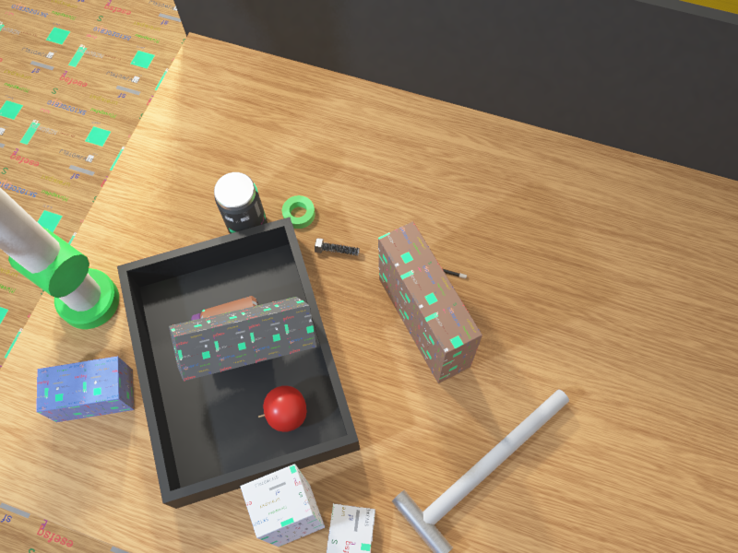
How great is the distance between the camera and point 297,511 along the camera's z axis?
3.109 ft

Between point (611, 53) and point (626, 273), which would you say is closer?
point (611, 53)

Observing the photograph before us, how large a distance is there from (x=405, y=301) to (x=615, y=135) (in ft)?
1.745

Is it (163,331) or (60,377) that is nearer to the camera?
(60,377)

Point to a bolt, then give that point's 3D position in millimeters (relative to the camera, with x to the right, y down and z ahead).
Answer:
(335, 248), at (-59, -50, 1298)

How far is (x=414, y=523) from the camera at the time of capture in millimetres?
1108

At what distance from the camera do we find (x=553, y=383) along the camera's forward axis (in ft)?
3.974

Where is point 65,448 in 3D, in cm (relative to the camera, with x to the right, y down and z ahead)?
(-49.0, 27.7, 118.7)

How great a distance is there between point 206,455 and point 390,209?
0.534m

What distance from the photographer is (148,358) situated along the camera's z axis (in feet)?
3.919

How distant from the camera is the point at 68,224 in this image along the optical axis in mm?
2222

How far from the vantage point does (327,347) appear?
116.6 cm

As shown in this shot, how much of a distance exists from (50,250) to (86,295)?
15.4 cm

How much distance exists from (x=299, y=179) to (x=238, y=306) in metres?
0.309

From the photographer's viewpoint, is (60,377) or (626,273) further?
(626,273)

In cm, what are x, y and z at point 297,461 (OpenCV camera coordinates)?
(-10.7, 27.7, 110.2)

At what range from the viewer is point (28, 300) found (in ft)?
6.976

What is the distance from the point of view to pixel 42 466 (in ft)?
3.860
